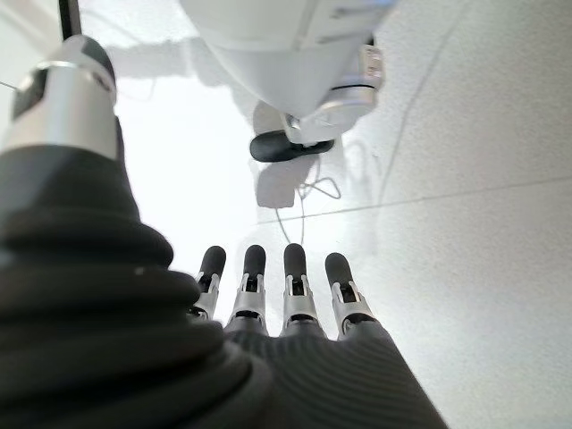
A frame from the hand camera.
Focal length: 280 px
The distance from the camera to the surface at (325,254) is 60.9 cm.
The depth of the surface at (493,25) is 60.2 cm.
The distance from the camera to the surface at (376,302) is 60.3 cm.
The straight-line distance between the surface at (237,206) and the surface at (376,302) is 36.2 cm.
